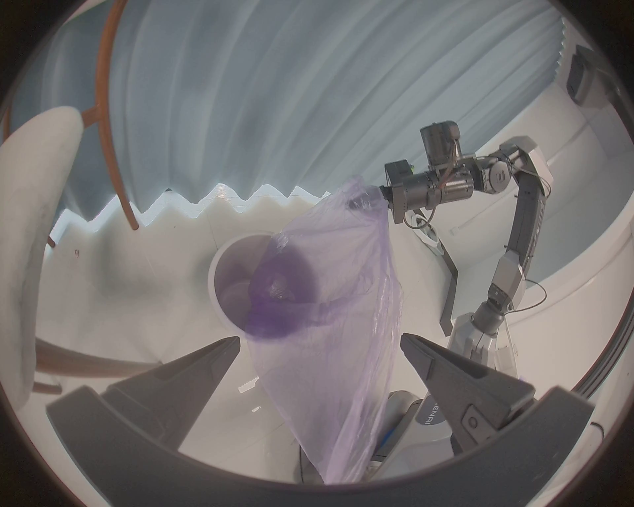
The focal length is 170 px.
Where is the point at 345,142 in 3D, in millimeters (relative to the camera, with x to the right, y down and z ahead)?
(127, -494, 673)

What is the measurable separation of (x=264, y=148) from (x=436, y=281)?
166.5 centimetres

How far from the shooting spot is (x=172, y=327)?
0.360 m

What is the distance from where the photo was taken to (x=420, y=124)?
69.0 centimetres

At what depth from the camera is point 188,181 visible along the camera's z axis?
0.467 meters

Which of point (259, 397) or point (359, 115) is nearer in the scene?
point (259, 397)

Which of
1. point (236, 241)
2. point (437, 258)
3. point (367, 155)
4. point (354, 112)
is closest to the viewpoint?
point (236, 241)

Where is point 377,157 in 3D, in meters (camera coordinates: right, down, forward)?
(0.338, -0.531, 0.848)

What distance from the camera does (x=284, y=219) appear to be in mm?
793

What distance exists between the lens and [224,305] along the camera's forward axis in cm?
45.4

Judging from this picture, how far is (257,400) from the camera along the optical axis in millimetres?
375

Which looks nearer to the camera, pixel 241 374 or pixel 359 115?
pixel 241 374

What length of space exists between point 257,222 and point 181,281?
379 mm

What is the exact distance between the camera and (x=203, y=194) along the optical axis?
1.809 feet

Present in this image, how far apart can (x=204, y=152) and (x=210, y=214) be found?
0.873ft

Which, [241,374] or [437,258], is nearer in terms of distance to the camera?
[241,374]

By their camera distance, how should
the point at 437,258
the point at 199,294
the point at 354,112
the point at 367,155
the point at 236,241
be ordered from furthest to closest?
the point at 437,258, the point at 367,155, the point at 354,112, the point at 199,294, the point at 236,241

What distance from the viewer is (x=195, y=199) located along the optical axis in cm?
53.4

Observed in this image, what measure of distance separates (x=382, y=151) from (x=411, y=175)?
746 mm

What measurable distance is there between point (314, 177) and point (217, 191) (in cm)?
48.0

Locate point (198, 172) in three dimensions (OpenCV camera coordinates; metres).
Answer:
(-0.376, -0.256, 0.445)

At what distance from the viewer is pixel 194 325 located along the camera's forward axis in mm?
396

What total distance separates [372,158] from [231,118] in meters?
0.724
